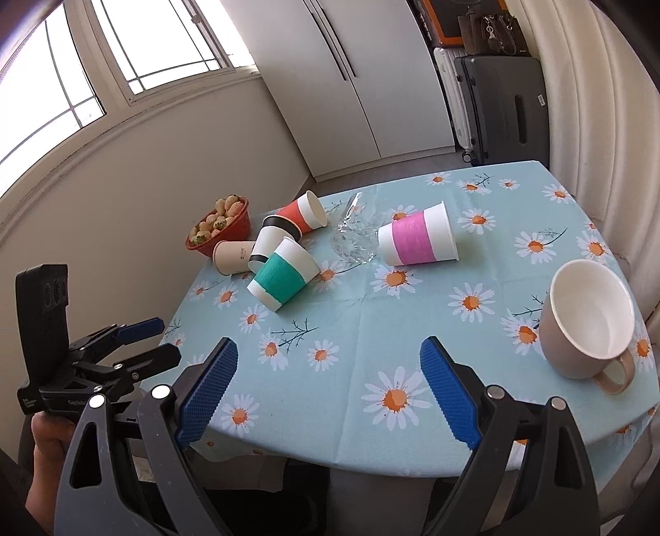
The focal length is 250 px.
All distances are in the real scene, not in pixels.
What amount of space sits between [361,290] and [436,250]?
0.112 m

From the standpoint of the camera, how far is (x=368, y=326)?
11.33 inches

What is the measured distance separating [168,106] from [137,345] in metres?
0.881

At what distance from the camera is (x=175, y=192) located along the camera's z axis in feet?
2.563

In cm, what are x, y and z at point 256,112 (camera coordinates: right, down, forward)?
(-41.1, -94.9, 122.8)

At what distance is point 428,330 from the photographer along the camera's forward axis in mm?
252

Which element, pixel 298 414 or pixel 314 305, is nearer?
pixel 298 414

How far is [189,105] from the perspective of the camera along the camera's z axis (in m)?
0.793

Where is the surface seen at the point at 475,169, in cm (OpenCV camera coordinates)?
(29.9, -20.9, 41.3)

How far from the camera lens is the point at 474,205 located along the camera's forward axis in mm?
350

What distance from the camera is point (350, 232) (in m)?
0.333

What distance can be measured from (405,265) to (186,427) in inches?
12.35

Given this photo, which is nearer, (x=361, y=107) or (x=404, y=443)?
(x=404, y=443)

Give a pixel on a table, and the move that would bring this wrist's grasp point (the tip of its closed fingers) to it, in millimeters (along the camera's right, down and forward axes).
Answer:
(371, 330), offset (51, 28, 154)

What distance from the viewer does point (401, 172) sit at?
4.642 ft

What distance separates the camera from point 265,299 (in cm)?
33.3

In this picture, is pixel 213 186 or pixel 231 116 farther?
pixel 231 116
